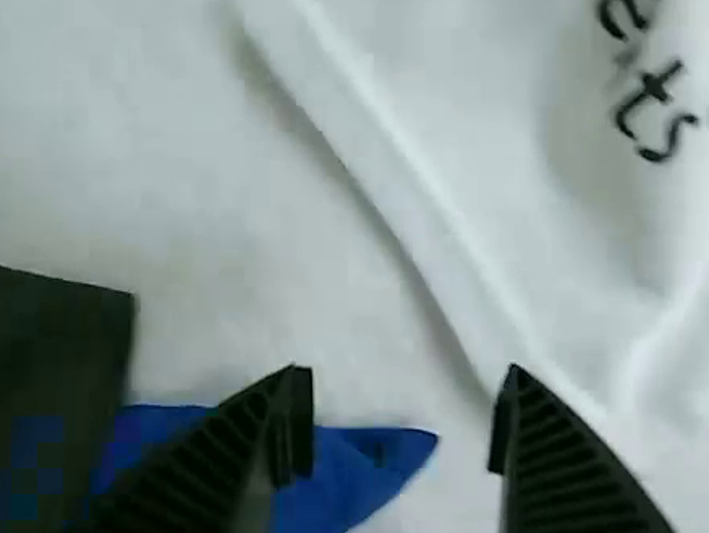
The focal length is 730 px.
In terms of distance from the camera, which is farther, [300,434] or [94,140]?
[94,140]

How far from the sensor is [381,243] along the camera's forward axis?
192 millimetres

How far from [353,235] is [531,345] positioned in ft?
0.180

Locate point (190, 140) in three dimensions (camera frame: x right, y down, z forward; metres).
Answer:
(-0.043, -0.033, 0.191)

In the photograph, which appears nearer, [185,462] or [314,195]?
[185,462]

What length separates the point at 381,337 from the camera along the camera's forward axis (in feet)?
0.652

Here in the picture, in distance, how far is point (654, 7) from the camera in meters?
0.172

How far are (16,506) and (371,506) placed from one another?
88mm

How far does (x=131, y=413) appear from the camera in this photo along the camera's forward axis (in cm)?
19.9

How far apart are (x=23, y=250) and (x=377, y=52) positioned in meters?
0.111

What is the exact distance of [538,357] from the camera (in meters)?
0.195

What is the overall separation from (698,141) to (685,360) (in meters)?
0.056

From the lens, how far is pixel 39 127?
0.641 feet

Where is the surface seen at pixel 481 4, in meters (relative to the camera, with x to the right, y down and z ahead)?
(0.030, -0.063, 0.178)

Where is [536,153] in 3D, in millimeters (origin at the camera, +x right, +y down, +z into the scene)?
(45, -28, 183)

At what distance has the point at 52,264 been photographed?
203mm

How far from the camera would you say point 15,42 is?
192 mm

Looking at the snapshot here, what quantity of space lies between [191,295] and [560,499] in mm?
130

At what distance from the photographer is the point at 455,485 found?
20.7cm

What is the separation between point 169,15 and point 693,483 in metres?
0.183

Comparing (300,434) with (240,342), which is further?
(240,342)
